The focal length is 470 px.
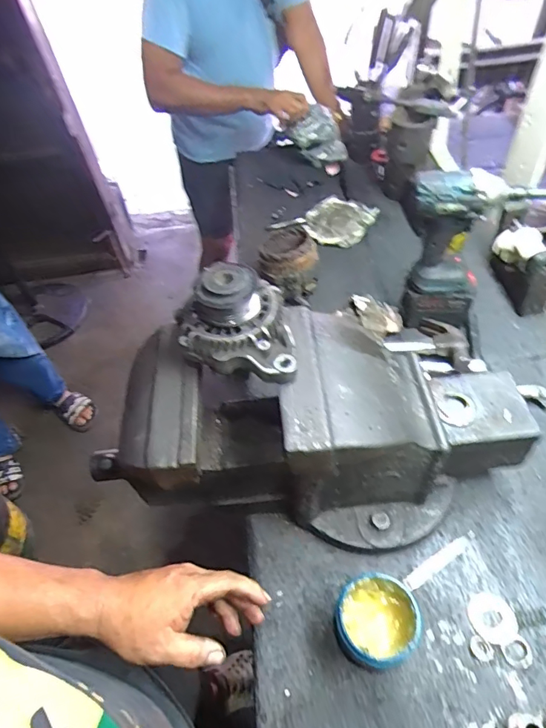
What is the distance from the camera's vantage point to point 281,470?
0.582 meters

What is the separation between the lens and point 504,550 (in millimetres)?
636

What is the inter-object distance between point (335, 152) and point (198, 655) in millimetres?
1147

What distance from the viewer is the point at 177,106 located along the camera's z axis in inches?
47.09

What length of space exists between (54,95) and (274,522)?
167.3 centimetres

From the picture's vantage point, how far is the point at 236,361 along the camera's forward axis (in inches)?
18.99

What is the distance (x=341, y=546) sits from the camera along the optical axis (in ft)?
2.097

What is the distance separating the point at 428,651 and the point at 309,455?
32.4 cm

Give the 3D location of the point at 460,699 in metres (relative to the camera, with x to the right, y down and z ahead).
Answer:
(0.216, 0.386, 0.540)

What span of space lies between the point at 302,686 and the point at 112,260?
206.4cm

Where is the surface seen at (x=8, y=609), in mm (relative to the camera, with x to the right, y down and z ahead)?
(-237, 220, 421)

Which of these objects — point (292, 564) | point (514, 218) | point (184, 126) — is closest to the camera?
point (292, 564)

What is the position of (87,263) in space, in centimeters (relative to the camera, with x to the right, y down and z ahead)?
(-89.3, -48.5, 225.7)

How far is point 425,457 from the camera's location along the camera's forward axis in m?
0.552

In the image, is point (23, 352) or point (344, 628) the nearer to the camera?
point (344, 628)

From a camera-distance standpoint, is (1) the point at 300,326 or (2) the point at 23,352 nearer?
(1) the point at 300,326

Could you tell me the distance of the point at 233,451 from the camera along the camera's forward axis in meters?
0.591

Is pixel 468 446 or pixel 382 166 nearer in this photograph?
pixel 468 446

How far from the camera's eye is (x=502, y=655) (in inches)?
22.00

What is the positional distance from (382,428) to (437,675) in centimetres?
31.9

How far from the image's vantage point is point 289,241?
96.1 cm

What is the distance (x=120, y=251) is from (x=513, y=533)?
200.9cm

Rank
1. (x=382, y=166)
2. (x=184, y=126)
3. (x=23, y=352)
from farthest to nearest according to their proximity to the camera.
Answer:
1. (x=23, y=352)
2. (x=184, y=126)
3. (x=382, y=166)
